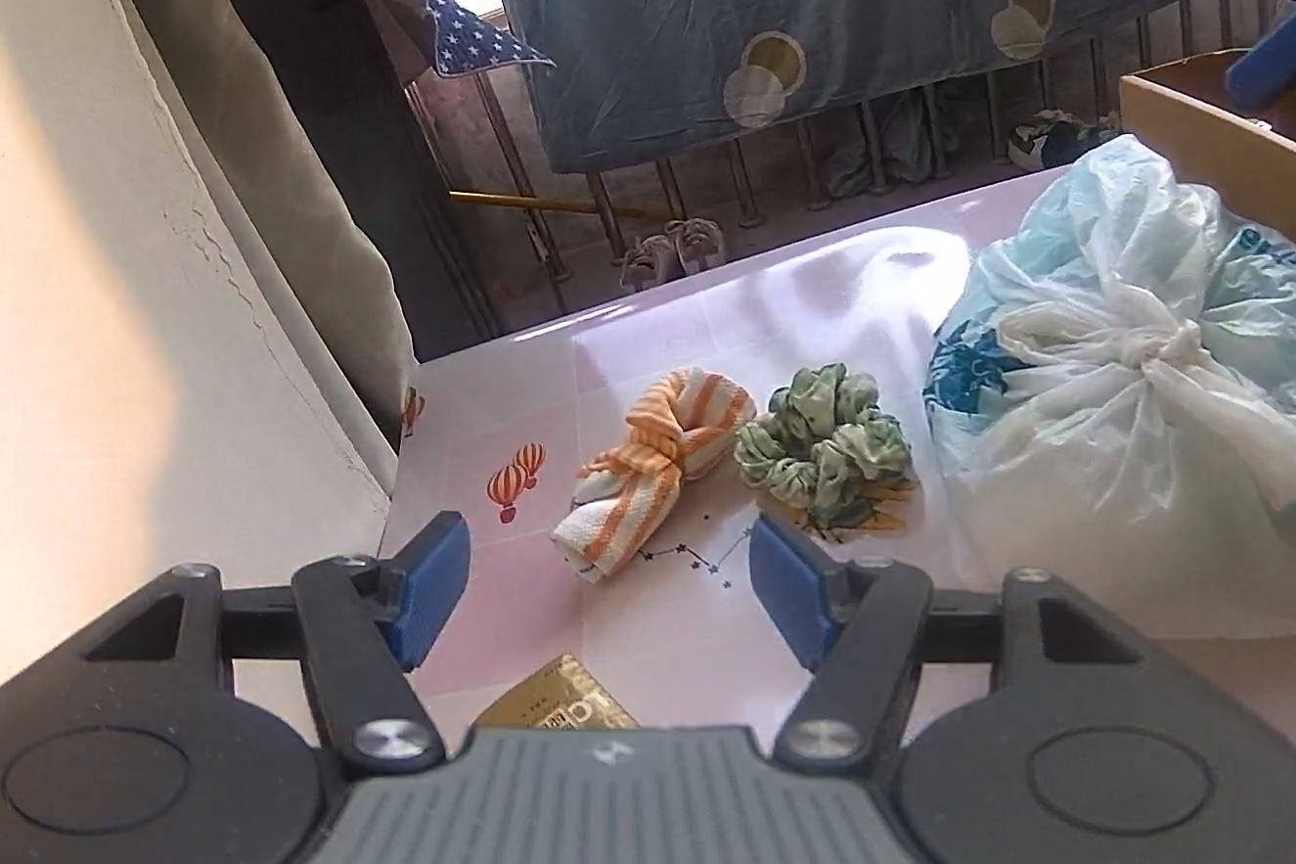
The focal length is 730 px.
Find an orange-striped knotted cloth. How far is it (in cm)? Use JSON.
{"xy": [652, 463], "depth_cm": 36.6}
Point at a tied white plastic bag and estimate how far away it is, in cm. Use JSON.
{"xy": [1161, 424], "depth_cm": 20.3}
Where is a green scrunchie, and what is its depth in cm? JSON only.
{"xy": [824, 448], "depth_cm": 33.3}
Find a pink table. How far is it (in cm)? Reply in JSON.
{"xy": [506, 414], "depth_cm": 51.0}
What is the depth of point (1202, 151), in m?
0.291
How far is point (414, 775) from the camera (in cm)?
5.6
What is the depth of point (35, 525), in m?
0.208
